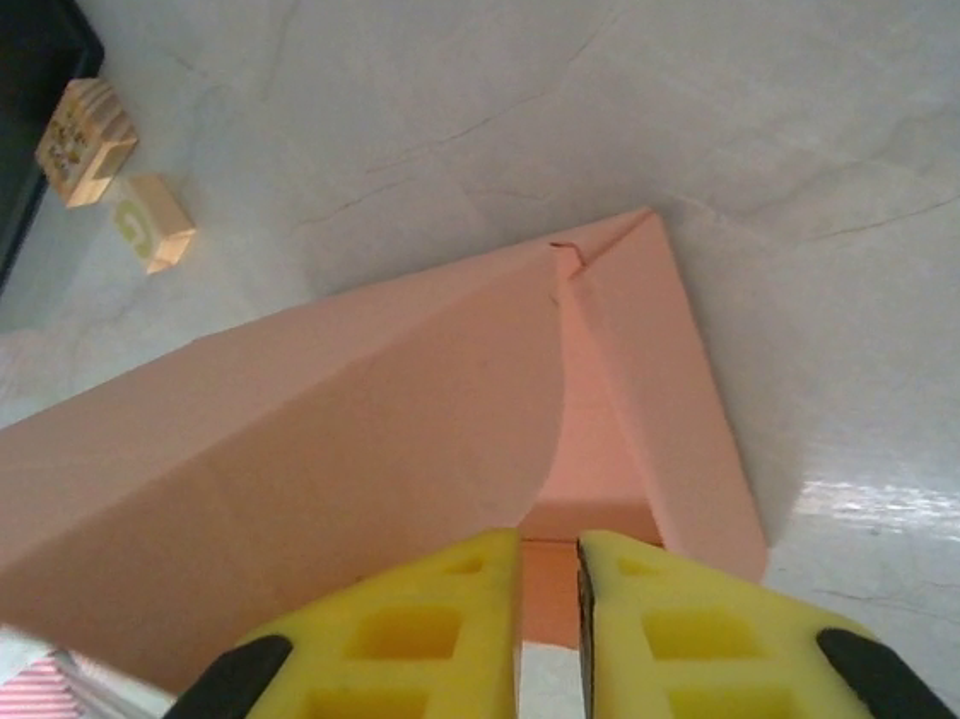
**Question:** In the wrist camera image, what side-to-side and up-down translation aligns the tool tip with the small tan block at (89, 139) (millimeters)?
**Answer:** Left: 186 mm; up: 16 mm.

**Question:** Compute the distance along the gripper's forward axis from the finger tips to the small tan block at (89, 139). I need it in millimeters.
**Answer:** 206 mm.

